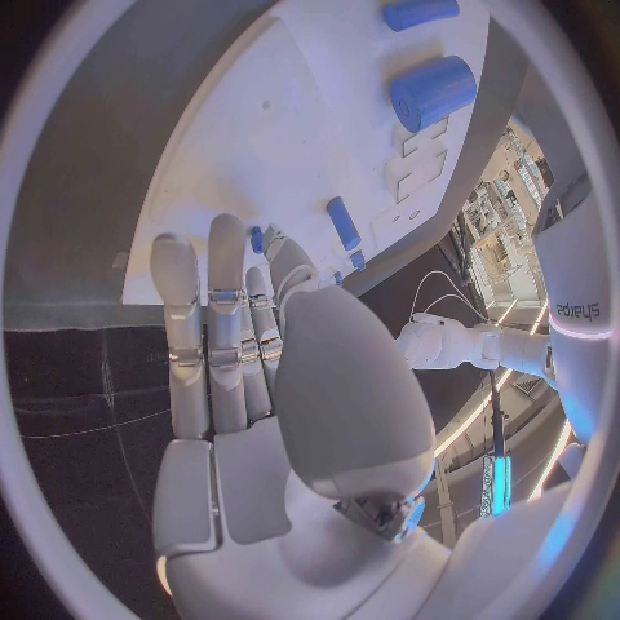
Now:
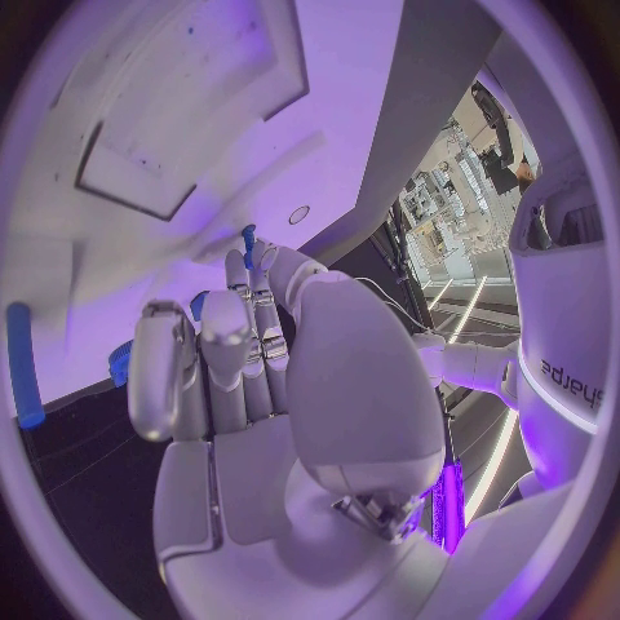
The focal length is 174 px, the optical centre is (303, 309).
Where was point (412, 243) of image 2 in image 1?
[476, 258]
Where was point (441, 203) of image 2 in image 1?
[504, 214]
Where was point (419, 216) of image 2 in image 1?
[482, 229]
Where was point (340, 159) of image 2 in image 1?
[435, 188]
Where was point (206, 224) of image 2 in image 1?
[386, 209]
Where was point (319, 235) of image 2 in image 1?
[413, 232]
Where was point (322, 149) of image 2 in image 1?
[430, 184]
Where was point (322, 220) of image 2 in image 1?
[418, 221]
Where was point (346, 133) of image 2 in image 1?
[440, 177]
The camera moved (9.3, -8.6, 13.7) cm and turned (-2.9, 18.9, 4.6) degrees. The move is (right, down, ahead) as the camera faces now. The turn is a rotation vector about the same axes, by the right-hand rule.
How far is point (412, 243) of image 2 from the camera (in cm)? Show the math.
Match in image 1: (476, 258)
Lens distortion: too large to triangulate
Estimated depth ≈ 317.4 cm
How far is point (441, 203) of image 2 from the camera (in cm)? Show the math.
Match in image 1: (504, 214)
Lens distortion: too large to triangulate
Estimated depth ≈ 227.1 cm
